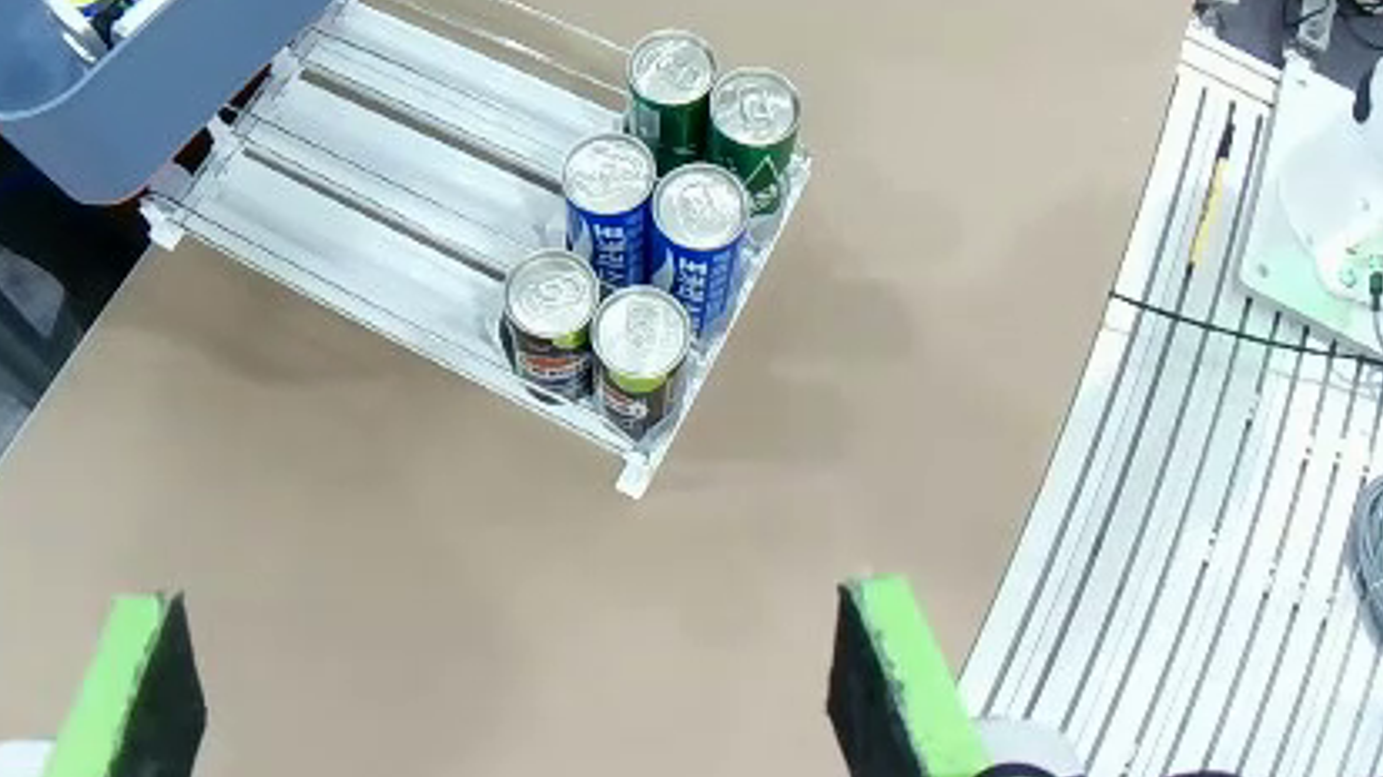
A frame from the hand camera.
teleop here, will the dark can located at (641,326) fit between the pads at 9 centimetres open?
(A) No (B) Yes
B
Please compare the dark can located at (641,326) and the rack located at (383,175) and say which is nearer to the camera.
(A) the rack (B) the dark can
B
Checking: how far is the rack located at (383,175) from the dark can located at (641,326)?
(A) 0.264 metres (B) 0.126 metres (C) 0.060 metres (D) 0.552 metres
A
